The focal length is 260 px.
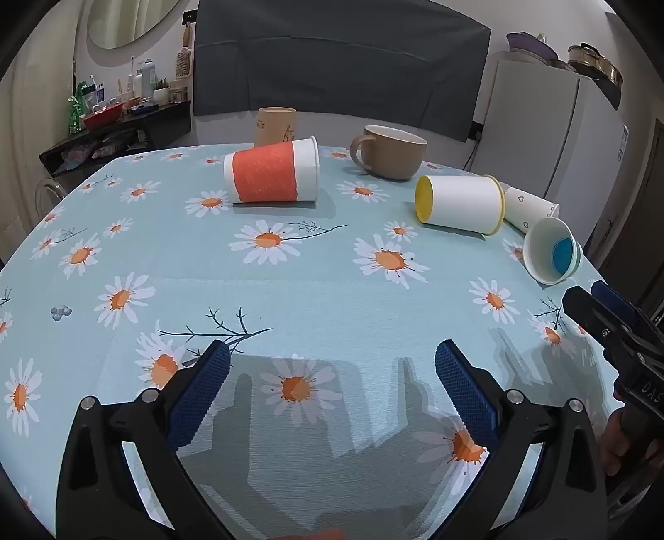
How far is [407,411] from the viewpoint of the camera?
0.118 meters

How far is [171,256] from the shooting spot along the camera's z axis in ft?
0.593

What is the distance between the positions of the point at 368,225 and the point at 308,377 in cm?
16.6

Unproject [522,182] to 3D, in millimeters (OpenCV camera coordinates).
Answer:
(710, -325, 714)

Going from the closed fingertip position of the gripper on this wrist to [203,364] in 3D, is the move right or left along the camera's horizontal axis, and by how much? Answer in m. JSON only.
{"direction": "left", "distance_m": 0.048}

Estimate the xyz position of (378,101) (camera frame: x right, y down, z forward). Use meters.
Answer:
(0.183, -0.647, 0.818)

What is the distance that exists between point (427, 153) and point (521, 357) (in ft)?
3.422

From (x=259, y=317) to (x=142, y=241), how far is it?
148 millimetres

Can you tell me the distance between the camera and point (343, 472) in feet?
0.299

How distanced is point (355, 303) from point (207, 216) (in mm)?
168

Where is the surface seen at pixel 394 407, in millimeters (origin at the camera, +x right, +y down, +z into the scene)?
(33, 73, 119)

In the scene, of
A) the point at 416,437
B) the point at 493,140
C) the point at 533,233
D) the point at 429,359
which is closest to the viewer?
the point at 416,437

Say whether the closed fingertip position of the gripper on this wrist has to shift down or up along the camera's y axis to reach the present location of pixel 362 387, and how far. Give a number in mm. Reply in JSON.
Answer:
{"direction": "down", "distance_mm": 28}

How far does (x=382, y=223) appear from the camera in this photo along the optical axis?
0.846 feet

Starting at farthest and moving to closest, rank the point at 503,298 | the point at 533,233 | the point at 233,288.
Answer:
the point at 533,233, the point at 503,298, the point at 233,288

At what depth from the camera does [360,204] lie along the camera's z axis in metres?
0.284

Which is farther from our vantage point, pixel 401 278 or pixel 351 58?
pixel 351 58

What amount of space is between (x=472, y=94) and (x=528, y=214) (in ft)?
2.952

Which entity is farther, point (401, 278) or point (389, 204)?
point (389, 204)

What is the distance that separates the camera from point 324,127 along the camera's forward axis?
88.0 centimetres

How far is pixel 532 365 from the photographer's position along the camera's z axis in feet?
0.466

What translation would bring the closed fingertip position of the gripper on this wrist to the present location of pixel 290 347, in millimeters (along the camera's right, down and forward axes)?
(-23, 9, 10)

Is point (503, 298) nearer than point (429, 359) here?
No

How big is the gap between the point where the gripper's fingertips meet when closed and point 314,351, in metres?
0.018

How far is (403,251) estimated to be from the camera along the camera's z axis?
0.737 ft

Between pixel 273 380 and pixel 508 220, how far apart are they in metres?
0.393

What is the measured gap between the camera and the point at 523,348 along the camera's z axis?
0.506 feet
